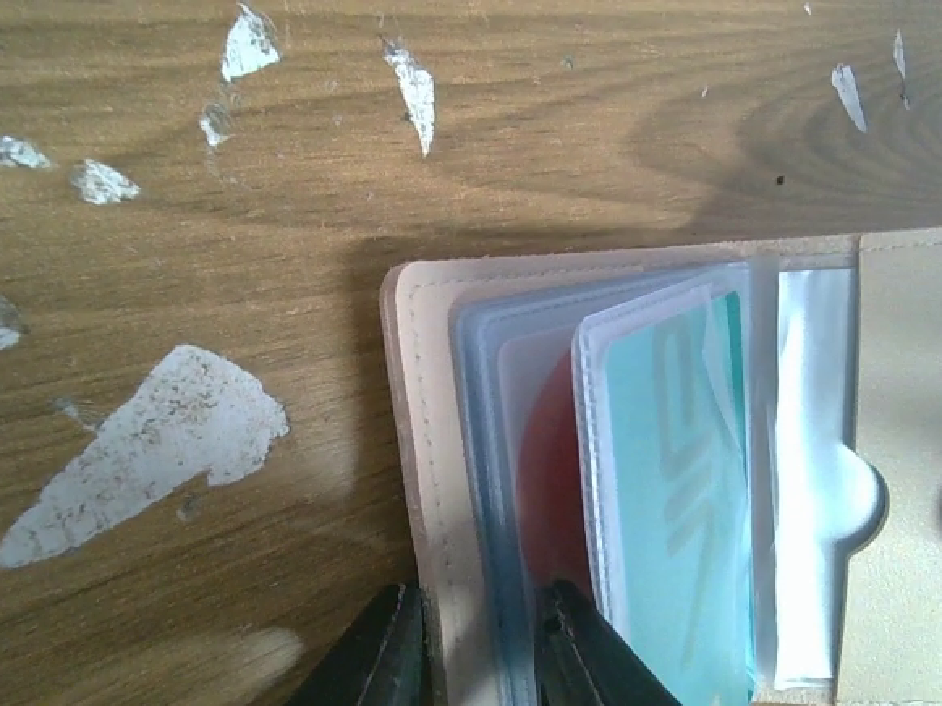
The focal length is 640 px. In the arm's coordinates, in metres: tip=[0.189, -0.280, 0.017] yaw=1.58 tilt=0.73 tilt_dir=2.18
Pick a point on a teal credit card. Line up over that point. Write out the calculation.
Teal credit card: pixel (657, 363)
Spot straight below the gripper: (478, 623)
Error right in the picture ≈ 0.018 m
Error up in the picture ≈ 0.039 m
Picture right, in the arm's axes = (cos(yaw), sin(yaw)) = (cos(1.58), sin(1.58)) = (-0.009, 1.000)
Picture up, in the arm's axes = (-sin(yaw), cos(yaw)) = (-1.000, -0.009)
Move = error right * picture right + error up * picture up = 0.018 * (-0.009, 1.000) + 0.039 * (-1.000, -0.009) = (-0.039, 0.018) m
Goal = tip + move = (0.189, -0.280) + (-0.039, 0.018) = (0.150, -0.262) m
Distance to move = sqrt((-0.039)^2 + 0.018^2) = 0.043 m
Lined up before the move (within 0.02 m)? 0.043 >= 0.02, so no
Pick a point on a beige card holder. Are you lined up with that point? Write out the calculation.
Beige card holder: pixel (920, 630)
Spot straight below the gripper: (478, 623)
Error right in the picture ≈ 0.091 m
Error up in the picture ≈ -0.017 m
Picture right, in the arm's axes = (cos(yaw), sin(yaw)) = (cos(1.58), sin(1.58)) = (-0.009, 1.000)
Picture up, in the arm's axes = (-sin(yaw), cos(yaw)) = (-1.000, -0.009)
Move = error right * picture right + error up * picture up = 0.091 * (-0.009, 1.000) + (-0.017) * (-1.000, -0.009) = (0.016, 0.091) m
Goal = tip + move = (0.189, -0.280) + (0.016, 0.091) = (0.205, -0.189) m
Distance to move = sqrt(0.016^2 + 0.091^2) = 0.092 m
Lined up (within 0.02 m)? 0.092 >= 0.02, so no
